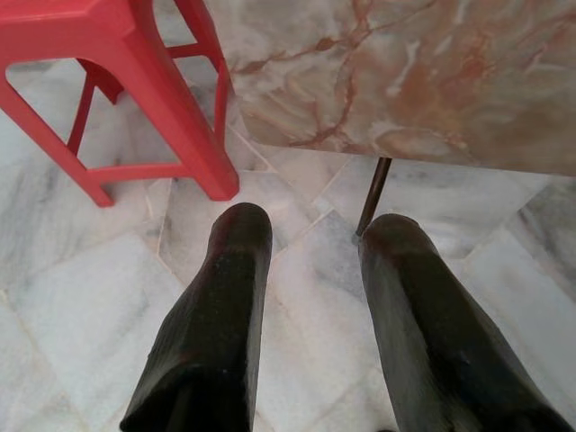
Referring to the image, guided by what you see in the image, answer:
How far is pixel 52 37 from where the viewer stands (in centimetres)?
45.2

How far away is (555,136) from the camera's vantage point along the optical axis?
0.44 metres

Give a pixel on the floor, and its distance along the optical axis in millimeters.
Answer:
(298, 298), 718 millimeters

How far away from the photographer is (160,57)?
1.713 feet

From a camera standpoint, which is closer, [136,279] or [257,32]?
[257,32]

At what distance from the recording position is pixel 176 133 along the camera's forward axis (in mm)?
620

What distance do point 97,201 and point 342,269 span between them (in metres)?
0.57

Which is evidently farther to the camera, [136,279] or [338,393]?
[136,279]

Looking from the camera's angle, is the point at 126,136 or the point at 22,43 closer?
the point at 22,43

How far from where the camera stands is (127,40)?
46.4 centimetres

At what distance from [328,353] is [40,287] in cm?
63.7

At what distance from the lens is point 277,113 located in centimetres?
50.2

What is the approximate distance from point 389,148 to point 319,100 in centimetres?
13.1

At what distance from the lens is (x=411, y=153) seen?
1.714 feet

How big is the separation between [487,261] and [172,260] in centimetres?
64.4

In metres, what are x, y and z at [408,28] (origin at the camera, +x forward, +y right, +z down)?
(0.348, 0.118, -0.181)

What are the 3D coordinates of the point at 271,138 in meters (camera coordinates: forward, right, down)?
(0.555, -0.022, -0.118)

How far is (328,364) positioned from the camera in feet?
2.17
